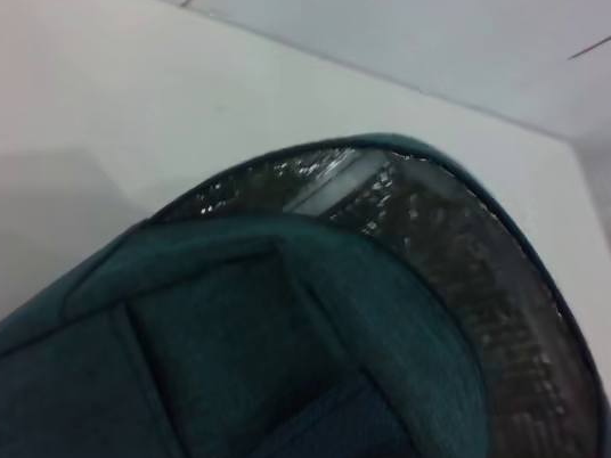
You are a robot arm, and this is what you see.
### Please report the distance between the lens and pixel (x=603, y=297). Measure in mm. No need to be exact. Tell me briefly.
Pixel (x=603, y=297) sits about 816 millimetres away.

### Please report the distance between the lens and pixel (x=538, y=221). Measure in mm. No need to be exact. Tell me briefly.
Pixel (x=538, y=221) sits about 749 millimetres away.

### Please report the distance between the lens and pixel (x=11, y=308). Measure in mm. No need to be exact. Tell me briefly.
Pixel (x=11, y=308) sits about 286 millimetres away.

